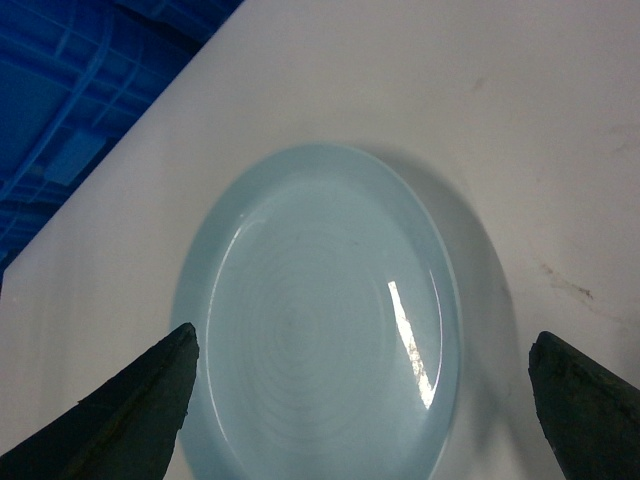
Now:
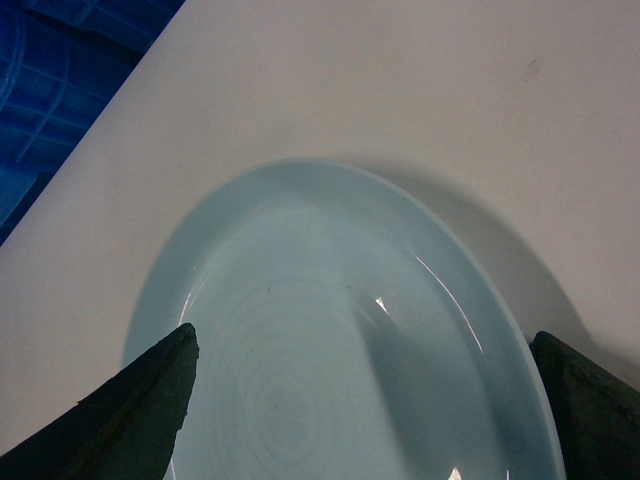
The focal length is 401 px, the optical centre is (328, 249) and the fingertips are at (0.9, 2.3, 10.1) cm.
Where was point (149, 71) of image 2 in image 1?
[207, 59]
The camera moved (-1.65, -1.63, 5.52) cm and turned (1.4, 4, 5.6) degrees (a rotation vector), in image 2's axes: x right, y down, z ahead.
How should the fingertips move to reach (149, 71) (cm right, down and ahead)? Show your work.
Match in image 1: (207, 59)
Lens distortion: small
With the camera's turn undone = (207, 59) rotated by (-1.4, -4, -5.6) degrees = (159, 80)
Parallax in x = 159 - 149 = 10 px
Pixels from centre = 159 - 328 = -169 px
Depth = (focal length × move right - pixels from centre × move ahead) / parallax = (401 × (-1.65) - (-169) × 5.52) / 10 = (-661.65 - (-932.88)) / 10 = 271.23 / 10 = 27.1 cm
Right of the camera ≈ -12.2 cm
Down from the camera ≈ -12.2 cm
From the fingertips = (right, down, depth) - fingertips = (-12.2, -12.2, 27.1) - (0.9, 2.3, 10.1) = (-13.1, -14.5, 17.0) cm
Between the fingers? no
